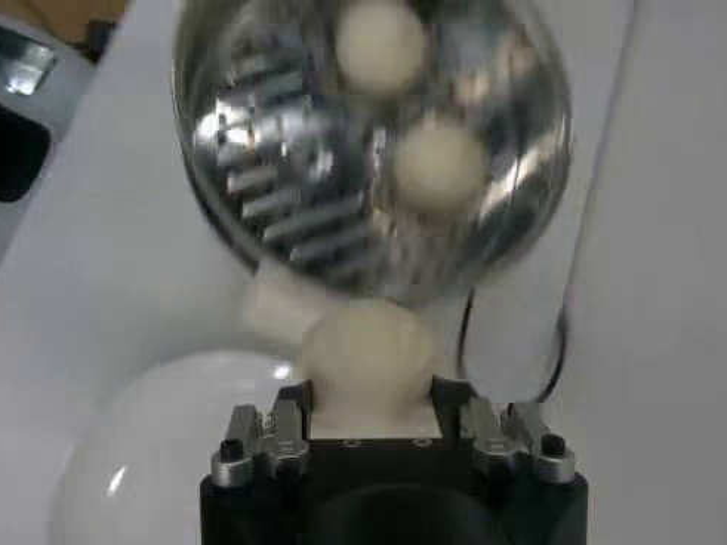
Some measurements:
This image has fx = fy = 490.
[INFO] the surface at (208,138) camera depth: 383mm
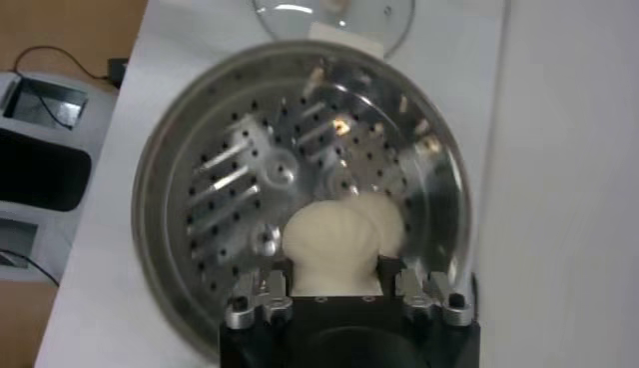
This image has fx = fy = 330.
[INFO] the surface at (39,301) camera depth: 1116mm
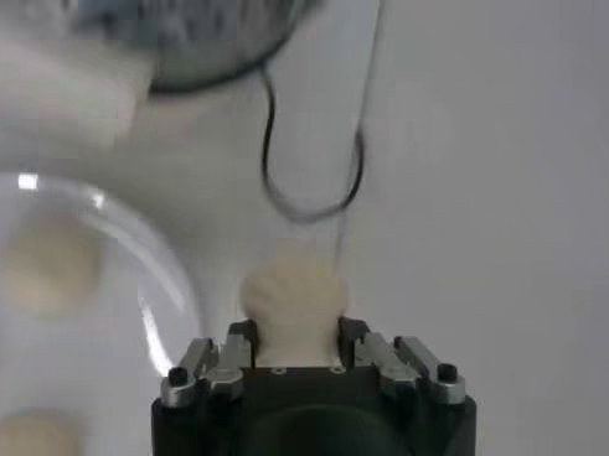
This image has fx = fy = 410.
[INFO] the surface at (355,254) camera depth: 527mm
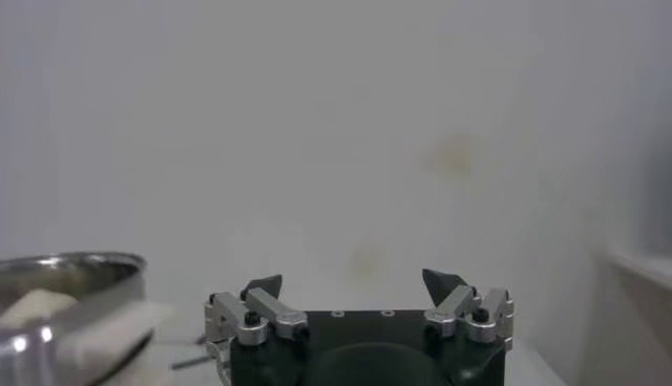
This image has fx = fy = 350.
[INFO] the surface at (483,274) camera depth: 589mm
